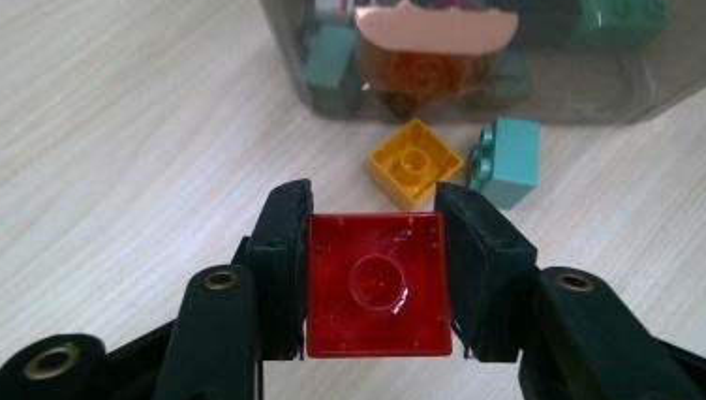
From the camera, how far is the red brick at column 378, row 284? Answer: It's roughly 8.9 centimetres from the lens.
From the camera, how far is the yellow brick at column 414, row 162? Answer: It's roughly 19.8 centimetres from the lens.
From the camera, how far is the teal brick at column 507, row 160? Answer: It's roughly 18.0 centimetres from the lens.
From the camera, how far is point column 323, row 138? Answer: It's roughly 22.0 centimetres from the lens.
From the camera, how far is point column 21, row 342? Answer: It's roughly 18.4 centimetres from the lens.
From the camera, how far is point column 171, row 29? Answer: It's roughly 24.8 centimetres from the lens.
